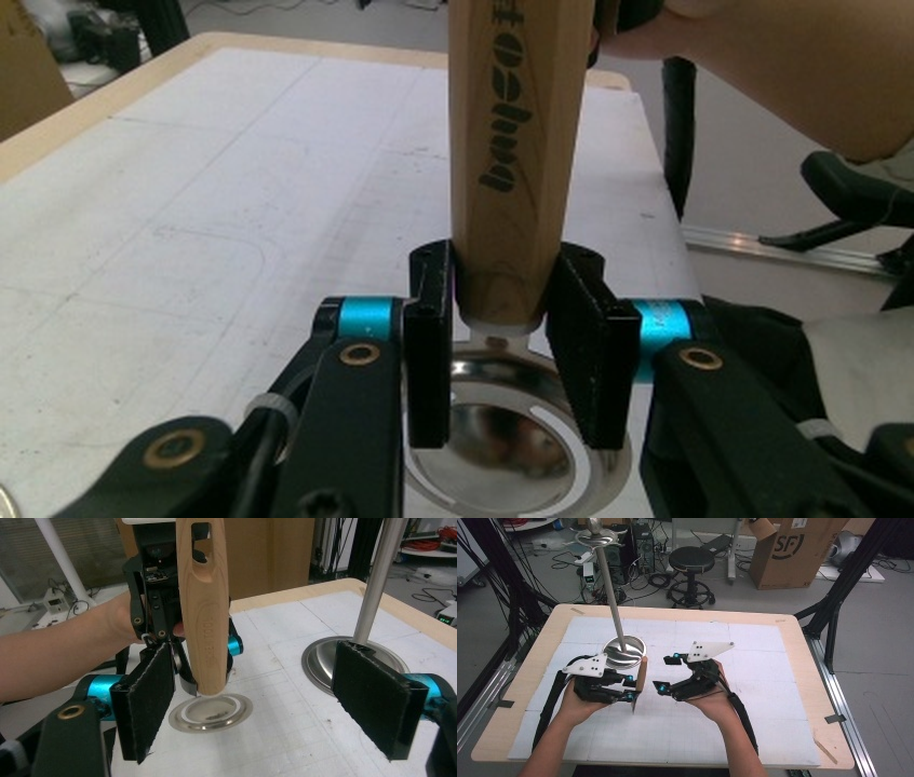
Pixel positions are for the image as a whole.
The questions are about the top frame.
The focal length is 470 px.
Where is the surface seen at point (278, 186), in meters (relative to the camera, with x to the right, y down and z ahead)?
(-0.138, -0.056, 0.363)

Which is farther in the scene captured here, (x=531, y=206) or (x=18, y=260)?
(x=18, y=260)

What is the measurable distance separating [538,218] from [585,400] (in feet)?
0.107

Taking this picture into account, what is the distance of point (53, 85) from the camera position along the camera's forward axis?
147.0 centimetres

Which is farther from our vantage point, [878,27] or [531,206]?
[878,27]

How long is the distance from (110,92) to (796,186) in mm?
1970

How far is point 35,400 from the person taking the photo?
22.5 cm

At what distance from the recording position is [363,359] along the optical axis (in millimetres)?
66

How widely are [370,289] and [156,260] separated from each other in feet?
0.461

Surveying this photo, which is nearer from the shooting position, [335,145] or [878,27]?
[878,27]

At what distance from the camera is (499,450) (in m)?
0.109

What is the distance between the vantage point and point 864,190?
39.2 cm

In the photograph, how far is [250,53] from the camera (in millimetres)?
564

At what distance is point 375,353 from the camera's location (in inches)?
2.64

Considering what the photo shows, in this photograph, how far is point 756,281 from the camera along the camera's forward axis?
1.294 metres

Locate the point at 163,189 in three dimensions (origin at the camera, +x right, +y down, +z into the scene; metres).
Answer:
(-0.224, -0.054, 0.354)

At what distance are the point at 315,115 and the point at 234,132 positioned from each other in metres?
0.076

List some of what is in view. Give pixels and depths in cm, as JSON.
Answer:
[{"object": "handle", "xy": [518, 163], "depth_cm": 8.1}]
